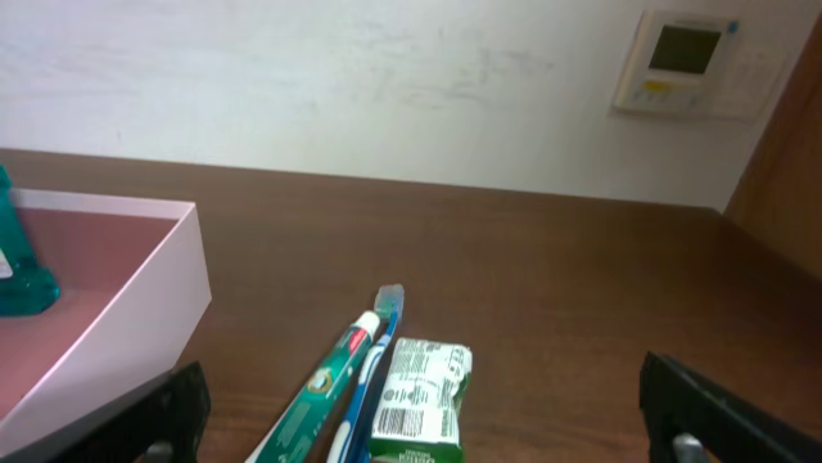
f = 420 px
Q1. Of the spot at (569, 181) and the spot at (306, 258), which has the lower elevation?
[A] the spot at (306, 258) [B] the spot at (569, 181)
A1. [A] the spot at (306, 258)

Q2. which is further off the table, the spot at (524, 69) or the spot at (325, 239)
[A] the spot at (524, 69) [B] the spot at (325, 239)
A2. [A] the spot at (524, 69)

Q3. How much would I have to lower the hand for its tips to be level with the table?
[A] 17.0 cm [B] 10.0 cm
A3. [A] 17.0 cm

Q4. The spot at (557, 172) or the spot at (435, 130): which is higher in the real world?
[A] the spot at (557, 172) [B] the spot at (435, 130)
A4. [B] the spot at (435, 130)

